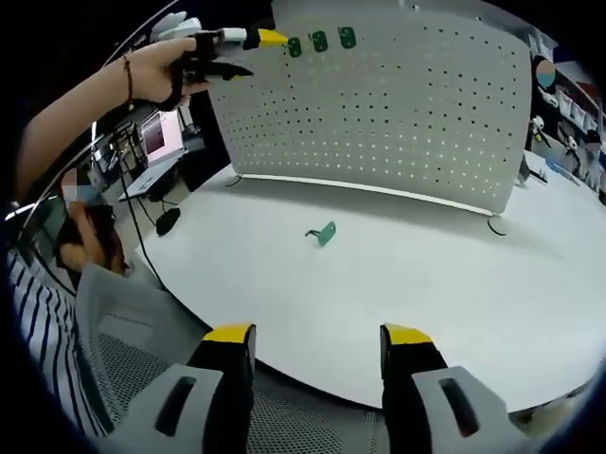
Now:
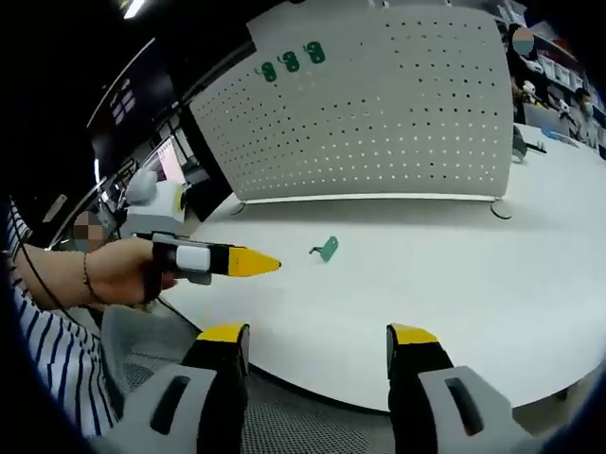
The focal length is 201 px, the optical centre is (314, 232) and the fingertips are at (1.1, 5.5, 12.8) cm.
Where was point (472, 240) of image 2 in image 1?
[468, 249]
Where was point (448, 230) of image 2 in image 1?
[446, 236]
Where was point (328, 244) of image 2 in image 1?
[326, 229]
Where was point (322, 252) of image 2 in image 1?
[319, 236]
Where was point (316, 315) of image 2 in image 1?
[308, 301]
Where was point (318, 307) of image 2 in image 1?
[311, 293]
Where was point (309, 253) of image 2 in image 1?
[305, 235]
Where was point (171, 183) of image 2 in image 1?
[168, 148]
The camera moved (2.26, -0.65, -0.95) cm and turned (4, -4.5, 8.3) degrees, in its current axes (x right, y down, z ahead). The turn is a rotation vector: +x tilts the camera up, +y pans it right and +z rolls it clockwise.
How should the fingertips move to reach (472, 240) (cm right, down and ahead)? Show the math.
In image 1: (468, 249)
Lens distortion: significant, but it mostly cancels in the depth
Corrected for the turn = (468, 249) rotated by (-4, 4.5, -8.3) degrees = (497, 239)
Parallax in x = 497 - 472 = 25 px
Pixels from centre = 497 - 314 = 183 px
Depth = (focal length * move right - pixels from centre * move ahead) / parallax = (201 * 2.26 - 183 * (-0.95)) / 25 = (454.26 - (-173.85)) / 25 = 628.11 / 25 = 25.1 cm
Right of the camera: about 25.7 cm
Down from the camera: about 1.4 cm
From the fingertips = (right, down, depth) - fingertips = (25.7, 1.4, 25.1) - (1.1, 5.5, 12.8) = (24.6, -4.1, 12.3) cm
Between the fingers? no
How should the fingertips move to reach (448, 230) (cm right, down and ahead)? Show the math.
In image 1: (446, 236)
Lens distortion: significant, but it mostly cancels in the depth
Corrected for the turn = (446, 236) rotated by (-4, 4.5, -8.3) degrees = (470, 229)
Parallax in x = 470 - 448 = 22 px
Pixels from centre = 470 - 314 = 156 px
Depth = (focal length * move right - pixels from centre * move ahead) / parallax = (201 * 2.26 - 156 * (-0.95)) / 22 = (454.26 - (-148.2)) / 22 = 602.46 / 22 = 27.4 cm
Right of the camera: about 21.7 cm
Down from the camera: about -0.3 cm
From the fingertips = (right, down, depth) - fingertips = (21.7, -0.3, 27.4) - (1.1, 5.5, 12.8) = (20.6, -5.8, 14.6) cm
Between the fingers? no
